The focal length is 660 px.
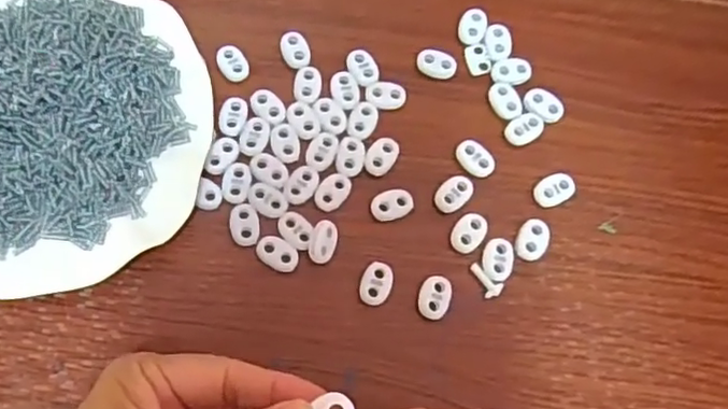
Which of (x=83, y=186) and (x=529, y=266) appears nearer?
(x=83, y=186)

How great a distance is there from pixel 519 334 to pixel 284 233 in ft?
0.434

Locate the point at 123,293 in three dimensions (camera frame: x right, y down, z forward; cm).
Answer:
(-12.5, 4.6, 32.7)

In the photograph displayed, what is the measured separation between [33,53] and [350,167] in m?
0.180

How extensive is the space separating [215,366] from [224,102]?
6.48 inches

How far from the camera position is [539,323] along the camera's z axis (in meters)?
0.363

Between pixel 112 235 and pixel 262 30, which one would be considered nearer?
pixel 112 235

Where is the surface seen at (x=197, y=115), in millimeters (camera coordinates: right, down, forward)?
(-89, -47, 342)

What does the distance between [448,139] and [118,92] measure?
184 mm

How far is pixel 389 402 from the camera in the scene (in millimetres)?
340

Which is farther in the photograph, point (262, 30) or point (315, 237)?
point (262, 30)

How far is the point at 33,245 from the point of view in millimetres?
311

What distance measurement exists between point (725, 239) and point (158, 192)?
307mm

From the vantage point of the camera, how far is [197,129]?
1.115ft

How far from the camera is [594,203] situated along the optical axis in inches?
15.26

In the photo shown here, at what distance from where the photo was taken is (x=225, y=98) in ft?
1.193

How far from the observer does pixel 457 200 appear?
14.53 inches

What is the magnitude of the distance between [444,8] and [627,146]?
13.1 centimetres

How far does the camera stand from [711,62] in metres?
0.429

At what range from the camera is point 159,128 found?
33.7cm

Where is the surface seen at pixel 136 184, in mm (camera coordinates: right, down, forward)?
(-118, -10, 327)
